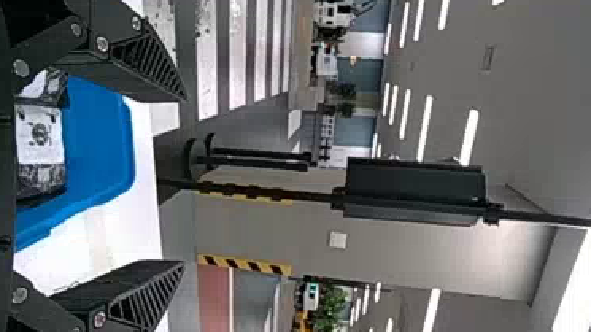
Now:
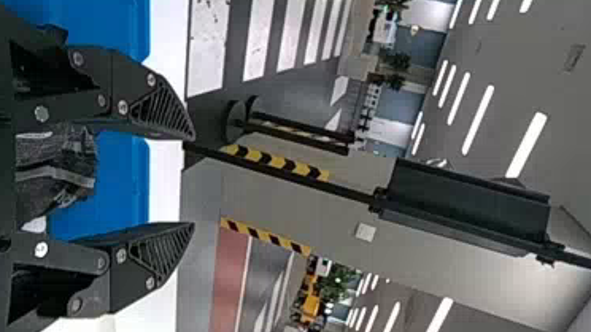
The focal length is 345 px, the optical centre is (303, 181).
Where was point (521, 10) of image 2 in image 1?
[440, 27]
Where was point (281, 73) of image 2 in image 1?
[235, 111]
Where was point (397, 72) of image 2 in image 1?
[346, 100]
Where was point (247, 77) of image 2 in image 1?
[202, 116]
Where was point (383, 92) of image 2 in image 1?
[337, 121]
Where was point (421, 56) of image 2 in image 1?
[365, 82]
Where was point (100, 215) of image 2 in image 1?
[98, 165]
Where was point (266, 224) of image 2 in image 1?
[242, 252]
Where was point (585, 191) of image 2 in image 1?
[522, 167]
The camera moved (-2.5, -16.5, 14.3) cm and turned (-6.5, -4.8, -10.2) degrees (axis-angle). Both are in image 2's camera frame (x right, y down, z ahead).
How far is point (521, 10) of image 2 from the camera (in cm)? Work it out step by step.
Match in image 1: (440, 27)
Lens distortion: small
Corrected for the turn = (440, 27) rotated by (6.5, 4.8, 10.2) degrees = (516, 3)
Parallax in y = 3 - 10 = -7 px, too small to triangulate
Depth ≈ 556.7 cm
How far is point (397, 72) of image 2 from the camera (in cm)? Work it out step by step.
Match in image 1: (346, 100)
Lens distortion: small
Corrected for the turn = (346, 100) rotated by (6.5, 4.8, 10.2) degrees = (396, 68)
Parallax in y = 68 - 72 = -4 px, too small to triangulate
Depth ≈ 1211.6 cm
